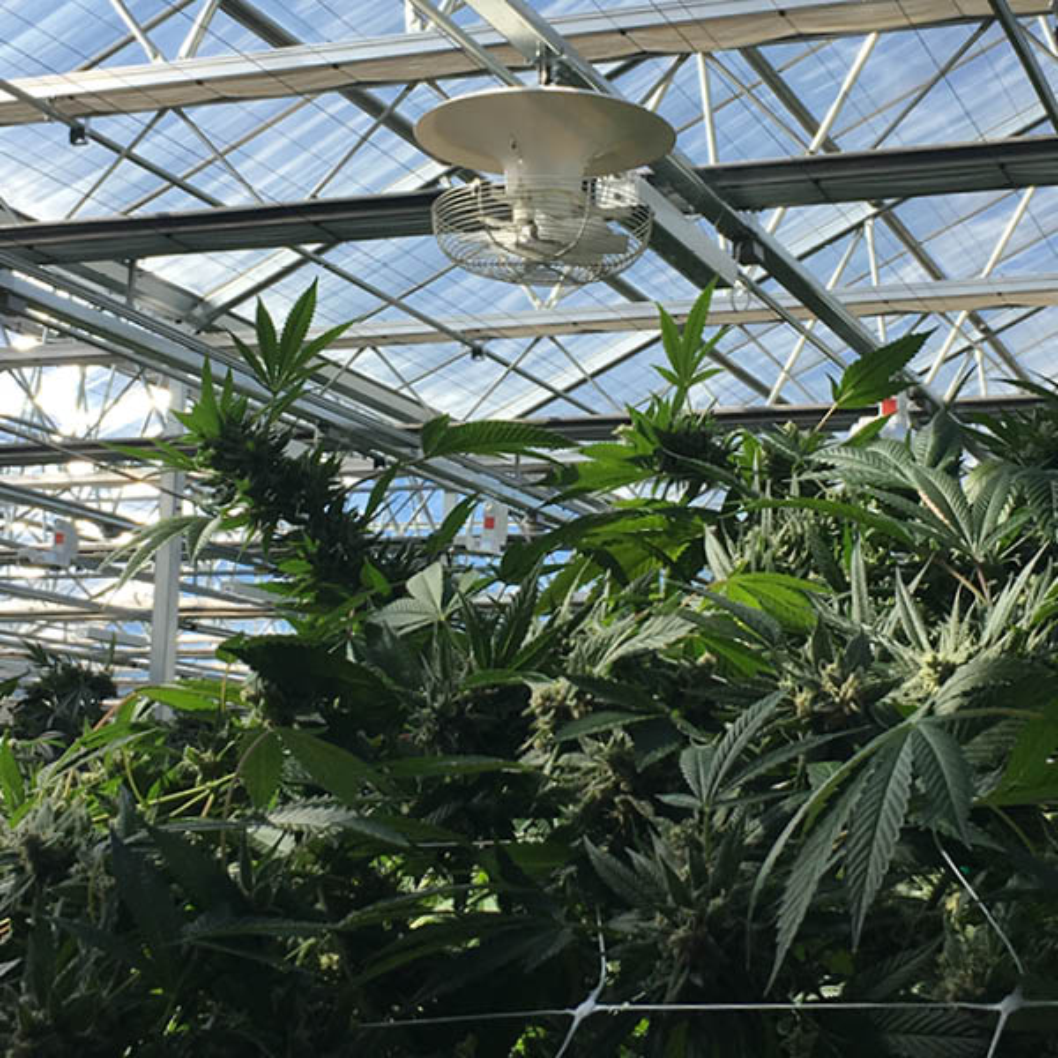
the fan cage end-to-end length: 0.5 m.
